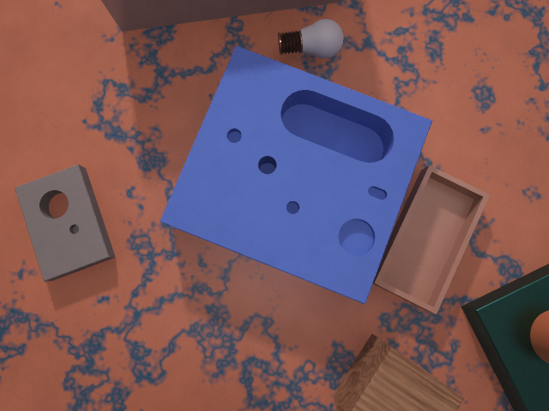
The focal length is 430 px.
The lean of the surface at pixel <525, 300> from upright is 90 degrees.
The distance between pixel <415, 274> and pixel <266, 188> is 11 cm.
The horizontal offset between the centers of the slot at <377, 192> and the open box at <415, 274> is 4 cm.
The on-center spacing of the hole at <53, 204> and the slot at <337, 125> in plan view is 17 cm.
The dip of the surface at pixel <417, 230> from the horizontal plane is 0 degrees.
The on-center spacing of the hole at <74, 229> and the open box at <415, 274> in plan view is 21 cm.
